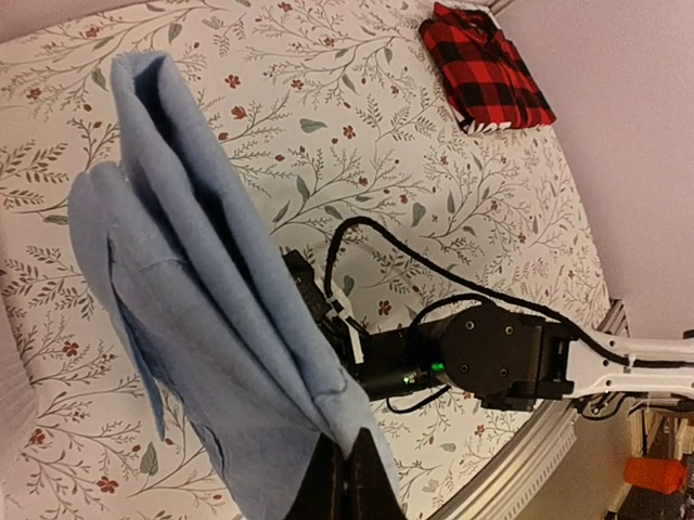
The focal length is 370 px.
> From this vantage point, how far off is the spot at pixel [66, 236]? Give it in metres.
0.26 metres
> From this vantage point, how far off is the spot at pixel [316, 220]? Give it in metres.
0.37 metres
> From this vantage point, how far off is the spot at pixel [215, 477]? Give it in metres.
0.28 metres
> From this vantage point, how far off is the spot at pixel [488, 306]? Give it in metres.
0.22 metres
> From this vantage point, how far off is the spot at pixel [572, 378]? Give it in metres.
0.25 metres
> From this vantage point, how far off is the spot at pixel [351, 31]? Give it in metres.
0.44 metres
